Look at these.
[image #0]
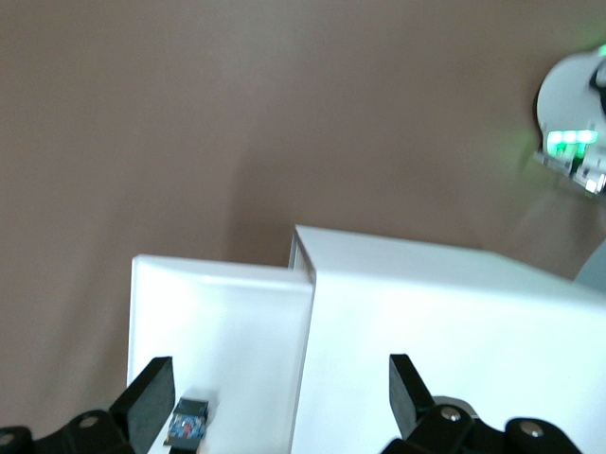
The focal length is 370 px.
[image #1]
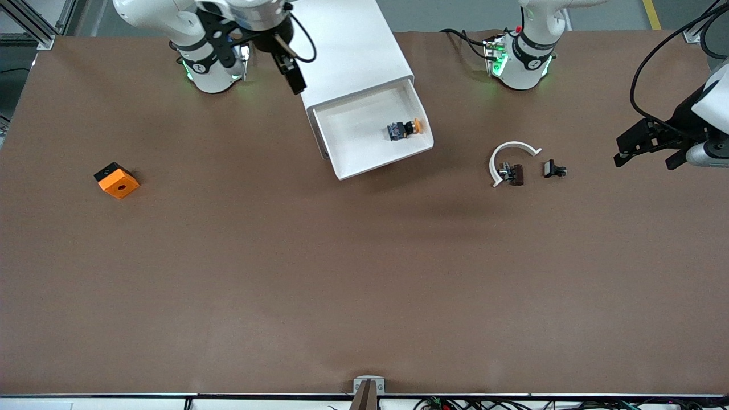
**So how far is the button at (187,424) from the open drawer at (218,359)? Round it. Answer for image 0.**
7cm

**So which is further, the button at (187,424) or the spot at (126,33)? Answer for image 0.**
the spot at (126,33)

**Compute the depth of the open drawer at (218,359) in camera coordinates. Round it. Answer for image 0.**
39cm

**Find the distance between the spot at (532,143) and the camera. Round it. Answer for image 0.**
62cm

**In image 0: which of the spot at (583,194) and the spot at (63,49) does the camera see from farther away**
the spot at (583,194)

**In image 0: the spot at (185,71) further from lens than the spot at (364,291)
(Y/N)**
Y

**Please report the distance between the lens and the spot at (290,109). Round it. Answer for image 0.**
57cm

